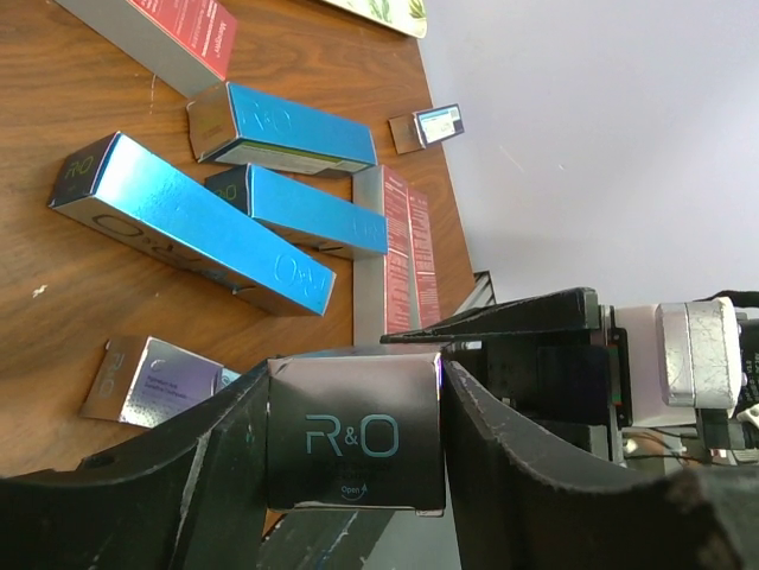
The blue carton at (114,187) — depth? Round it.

Seen from the camera, the blue carton at (114,187) lies at a depth of 24 centimetres.

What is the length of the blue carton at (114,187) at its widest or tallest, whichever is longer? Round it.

The longest side of the blue carton at (114,187) is approximately 19 centimetres.

